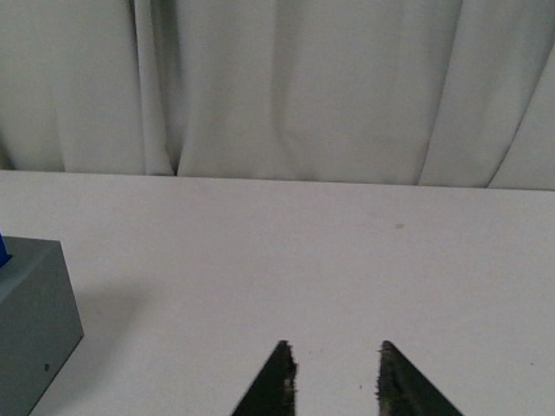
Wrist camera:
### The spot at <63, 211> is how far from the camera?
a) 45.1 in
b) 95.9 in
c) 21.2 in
c

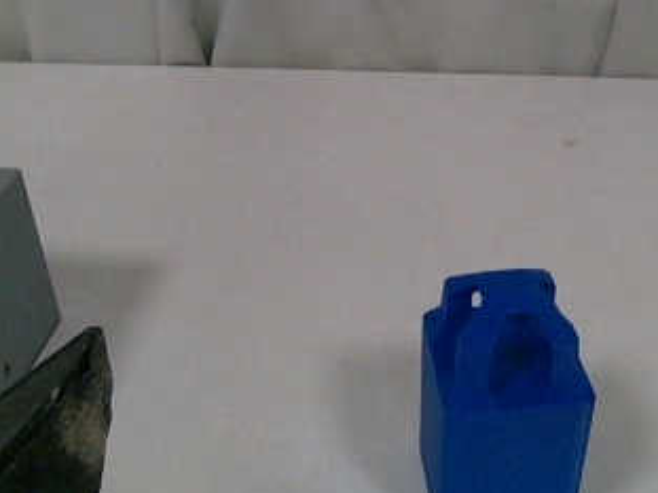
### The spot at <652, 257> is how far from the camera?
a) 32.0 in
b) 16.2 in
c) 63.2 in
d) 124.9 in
b

